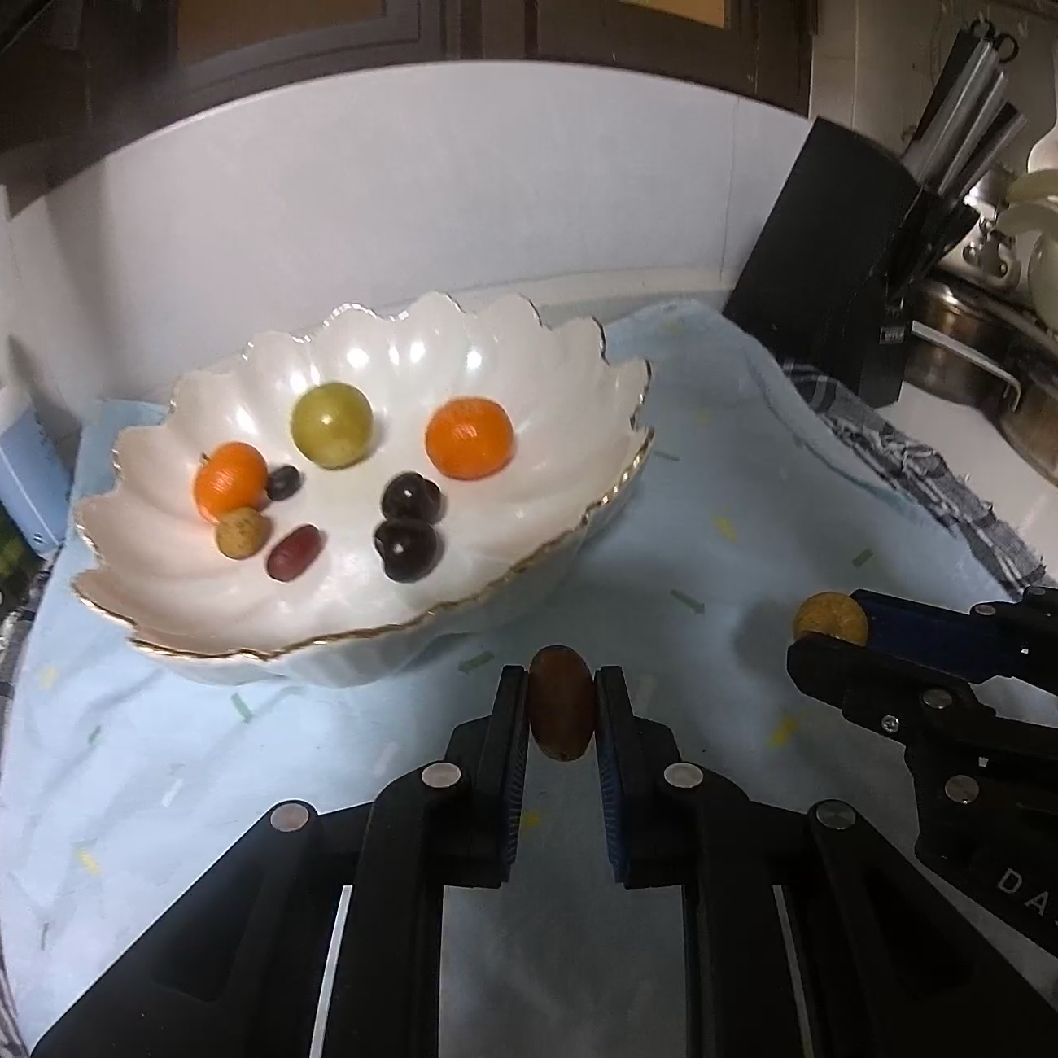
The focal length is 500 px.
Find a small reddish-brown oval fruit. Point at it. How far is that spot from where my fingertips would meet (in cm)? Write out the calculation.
Where the fingertips would meet: at (559, 682), depth ≈ 13.1 cm
Small reddish-brown oval fruit: at (560, 718), depth ≈ 11.6 cm
Forward = object depth − fingertip depth = 11.6 − 13.1 = -1.5 cm
Right of the fingertips ≈ 0.0 cm
Down from the fingertips ≈ 0.5 cm
Total distance = √(forward² + right² + down²) = √((-1.5)² + 0.0² + 0.5²) = 1.6 cm
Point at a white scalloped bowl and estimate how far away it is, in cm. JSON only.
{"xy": [487, 351], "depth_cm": 29.6}
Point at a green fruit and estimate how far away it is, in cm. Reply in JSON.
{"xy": [330, 424], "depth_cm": 24.1}
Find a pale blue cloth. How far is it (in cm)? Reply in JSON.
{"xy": [728, 520], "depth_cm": 24.4}
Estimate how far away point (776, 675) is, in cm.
18.2
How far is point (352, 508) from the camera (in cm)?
24.6
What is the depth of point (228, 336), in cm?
27.6
